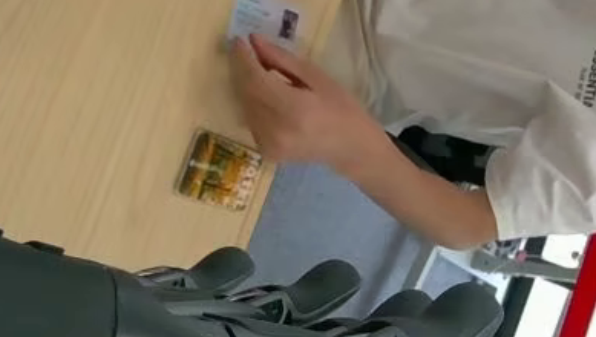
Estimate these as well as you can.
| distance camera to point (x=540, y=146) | 72.0 cm |
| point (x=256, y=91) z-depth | 54.1 cm |
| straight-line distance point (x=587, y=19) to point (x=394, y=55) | 22.3 cm |
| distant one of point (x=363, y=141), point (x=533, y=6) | point (x=533, y=6) |
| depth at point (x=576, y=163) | 69.7 cm |
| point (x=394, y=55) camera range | 79.8 cm |
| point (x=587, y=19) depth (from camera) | 71.7 cm |
